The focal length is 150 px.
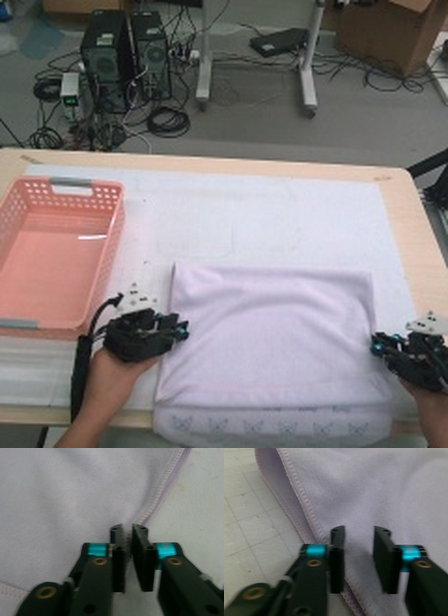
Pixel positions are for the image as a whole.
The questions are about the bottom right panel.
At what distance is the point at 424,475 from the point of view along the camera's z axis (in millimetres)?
192

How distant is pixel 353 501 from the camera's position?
0.121 metres

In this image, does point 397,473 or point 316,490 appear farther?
point 397,473

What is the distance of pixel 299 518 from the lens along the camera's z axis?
4.01 inches

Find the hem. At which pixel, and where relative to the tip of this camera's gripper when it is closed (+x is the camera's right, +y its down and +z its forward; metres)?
(305,502), offset (-0.035, -0.026, -0.018)

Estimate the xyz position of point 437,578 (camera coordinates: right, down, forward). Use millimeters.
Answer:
(40, 19, 58)

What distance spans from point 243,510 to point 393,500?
128mm

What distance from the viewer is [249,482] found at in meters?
0.133

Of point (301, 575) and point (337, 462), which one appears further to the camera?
point (337, 462)

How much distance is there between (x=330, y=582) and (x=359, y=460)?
0.122 m

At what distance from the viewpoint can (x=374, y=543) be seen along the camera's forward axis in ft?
0.309

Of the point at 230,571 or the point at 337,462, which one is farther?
the point at 337,462

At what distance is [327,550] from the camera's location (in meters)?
0.077

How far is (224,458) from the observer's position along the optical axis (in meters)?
0.143

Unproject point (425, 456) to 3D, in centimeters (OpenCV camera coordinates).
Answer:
(12.8, -10.7, 20.8)

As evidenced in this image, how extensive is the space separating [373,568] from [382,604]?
21 mm

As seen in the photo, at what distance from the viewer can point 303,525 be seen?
100 mm

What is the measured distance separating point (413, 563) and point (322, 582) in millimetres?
42
